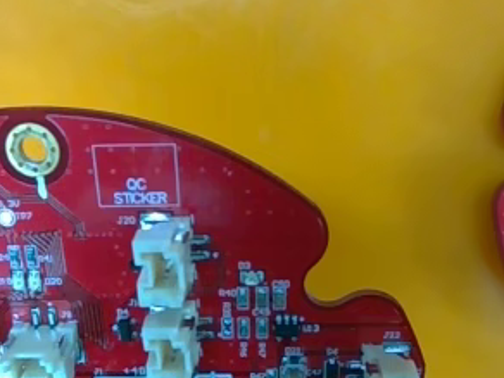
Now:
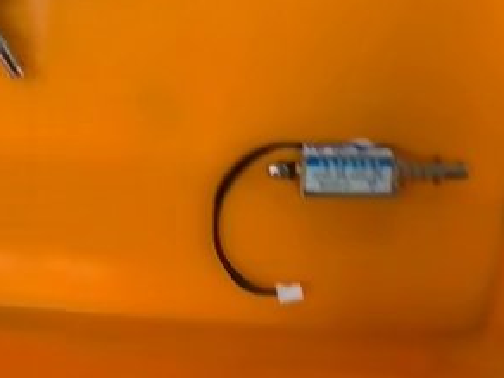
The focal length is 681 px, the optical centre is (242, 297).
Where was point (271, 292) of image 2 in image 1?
out of view
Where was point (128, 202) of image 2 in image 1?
out of view
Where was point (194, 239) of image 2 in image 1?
out of view
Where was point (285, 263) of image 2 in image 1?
out of view
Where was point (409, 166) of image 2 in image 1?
out of view
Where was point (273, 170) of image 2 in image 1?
out of view
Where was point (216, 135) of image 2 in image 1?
out of view
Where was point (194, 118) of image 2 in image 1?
out of view
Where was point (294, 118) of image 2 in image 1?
out of view
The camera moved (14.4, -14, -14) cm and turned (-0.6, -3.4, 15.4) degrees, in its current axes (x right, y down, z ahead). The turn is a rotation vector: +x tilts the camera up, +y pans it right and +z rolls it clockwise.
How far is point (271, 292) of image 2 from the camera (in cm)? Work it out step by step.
Same point in image 1: out of view, so can't triangulate
Depth ≈ 23.0 cm
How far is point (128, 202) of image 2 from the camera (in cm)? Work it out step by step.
Same point in image 1: out of view, so can't triangulate
Depth ≈ 21.7 cm
